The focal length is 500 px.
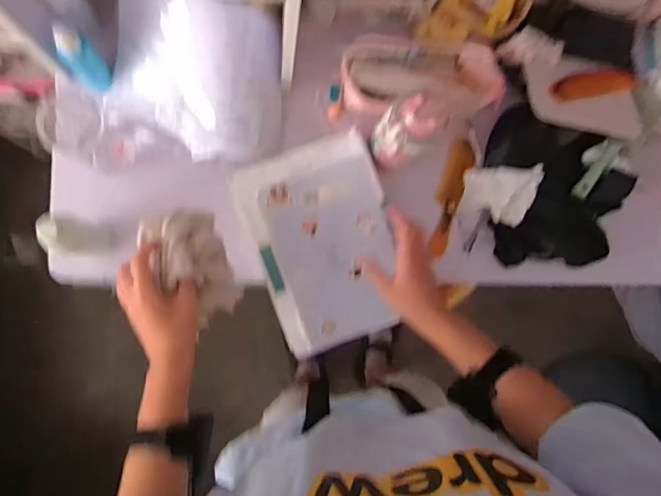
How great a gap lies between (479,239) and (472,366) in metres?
0.322

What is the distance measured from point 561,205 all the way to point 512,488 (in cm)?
56.9

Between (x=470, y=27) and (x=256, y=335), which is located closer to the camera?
(x=470, y=27)

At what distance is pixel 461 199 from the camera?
2.628 feet

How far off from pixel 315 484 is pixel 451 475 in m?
0.096

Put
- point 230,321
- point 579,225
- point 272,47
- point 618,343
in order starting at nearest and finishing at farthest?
point 272,47 → point 579,225 → point 230,321 → point 618,343

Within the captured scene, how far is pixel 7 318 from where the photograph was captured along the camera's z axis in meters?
1.294

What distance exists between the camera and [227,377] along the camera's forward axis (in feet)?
4.184

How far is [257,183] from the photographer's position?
28.34 inches

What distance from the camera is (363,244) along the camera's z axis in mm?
734

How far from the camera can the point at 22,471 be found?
52.56 inches

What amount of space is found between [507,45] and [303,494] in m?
0.718

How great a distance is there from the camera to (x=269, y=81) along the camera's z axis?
2.369 ft

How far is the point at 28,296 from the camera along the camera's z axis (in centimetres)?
133.1

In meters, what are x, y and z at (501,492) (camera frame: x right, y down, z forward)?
(0.111, 0.159, 0.322)

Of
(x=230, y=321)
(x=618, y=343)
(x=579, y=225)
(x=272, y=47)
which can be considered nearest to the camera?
(x=272, y=47)

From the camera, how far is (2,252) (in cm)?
125.7

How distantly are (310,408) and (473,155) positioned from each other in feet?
1.509

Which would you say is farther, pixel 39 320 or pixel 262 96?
pixel 39 320

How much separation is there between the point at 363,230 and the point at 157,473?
412mm

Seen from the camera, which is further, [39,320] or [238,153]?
[39,320]

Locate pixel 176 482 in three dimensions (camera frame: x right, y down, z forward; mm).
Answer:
(-156, 237, 501)

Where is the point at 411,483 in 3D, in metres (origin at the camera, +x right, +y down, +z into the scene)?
(0.057, 0.166, 0.348)
